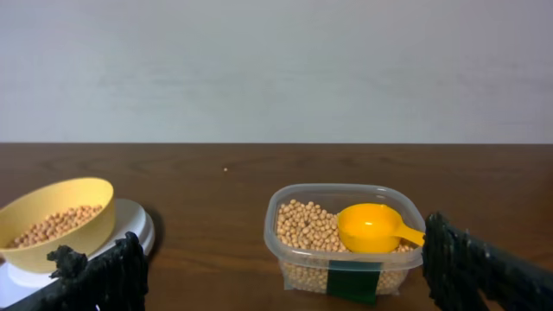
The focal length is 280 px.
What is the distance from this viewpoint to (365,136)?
607 mm

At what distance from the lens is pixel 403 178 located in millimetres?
485

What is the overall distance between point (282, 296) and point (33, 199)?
1.013ft

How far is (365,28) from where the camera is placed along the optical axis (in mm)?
515

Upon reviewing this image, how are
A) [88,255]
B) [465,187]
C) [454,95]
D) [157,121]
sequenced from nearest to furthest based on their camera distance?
1. [88,255]
2. [465,187]
3. [454,95]
4. [157,121]

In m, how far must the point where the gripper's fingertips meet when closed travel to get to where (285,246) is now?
0.167

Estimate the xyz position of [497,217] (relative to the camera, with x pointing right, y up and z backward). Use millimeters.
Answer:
(314, -89, -389)

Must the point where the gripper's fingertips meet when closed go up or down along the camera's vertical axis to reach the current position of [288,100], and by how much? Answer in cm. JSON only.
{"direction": "up", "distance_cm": 14.6}

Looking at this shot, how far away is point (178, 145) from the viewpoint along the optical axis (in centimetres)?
63.3

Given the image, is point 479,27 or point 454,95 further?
point 454,95

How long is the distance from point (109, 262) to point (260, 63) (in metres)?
0.522

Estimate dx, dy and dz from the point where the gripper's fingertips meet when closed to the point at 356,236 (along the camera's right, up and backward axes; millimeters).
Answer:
(82, -46, -181)

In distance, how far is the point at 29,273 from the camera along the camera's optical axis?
0.910 feet

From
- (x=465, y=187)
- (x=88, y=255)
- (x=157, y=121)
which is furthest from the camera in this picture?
(x=157, y=121)

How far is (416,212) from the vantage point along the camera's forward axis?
0.295m

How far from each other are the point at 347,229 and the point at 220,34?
43.3 centimetres

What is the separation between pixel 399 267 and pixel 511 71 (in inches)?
20.38

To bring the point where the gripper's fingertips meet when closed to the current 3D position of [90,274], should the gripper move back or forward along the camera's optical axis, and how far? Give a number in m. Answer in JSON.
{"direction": "back", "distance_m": 0.022}

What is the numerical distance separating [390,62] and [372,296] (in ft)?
1.422

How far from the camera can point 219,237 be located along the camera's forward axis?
369 millimetres

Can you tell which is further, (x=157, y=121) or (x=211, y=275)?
(x=157, y=121)

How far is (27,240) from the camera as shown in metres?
0.302

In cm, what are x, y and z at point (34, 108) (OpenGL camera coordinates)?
(-55.2, 10.5, -63.9)

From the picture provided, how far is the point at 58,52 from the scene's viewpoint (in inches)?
22.76

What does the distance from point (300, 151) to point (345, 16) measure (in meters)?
0.269

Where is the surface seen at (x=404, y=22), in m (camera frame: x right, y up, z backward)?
(0.238, 0.240, -0.506)

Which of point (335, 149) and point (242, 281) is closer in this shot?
point (242, 281)
